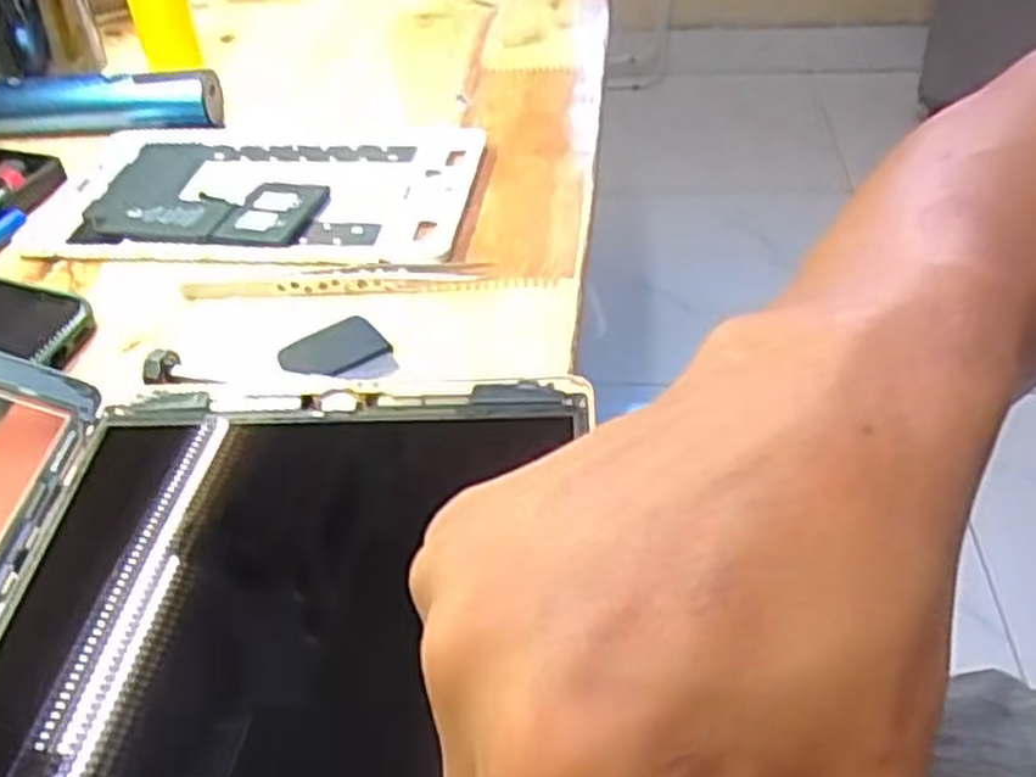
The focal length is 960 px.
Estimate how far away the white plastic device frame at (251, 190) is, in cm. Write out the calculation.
Opposite edges: (48, 198), (472, 196)
Real span across the line of sight: about 20.7 cm
Span in pixels = sqrt((472 - 48)^2 + (198 - 196)^2) = 424 px
Depth = focal length * real span / span in pixels = 960 * 20.7 / 424 = 46.9 cm
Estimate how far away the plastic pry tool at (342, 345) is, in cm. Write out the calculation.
Opposite edges: (285, 371), (378, 330)
Real span across the line of sight: about 3.9 cm
Span in pixels = sqrt((378 - 285)^2 + (371 - 330)^2) = 102 px
Depth = focal length * real span / span in pixels = 960 * 3.9 / 102 = 36.7 cm
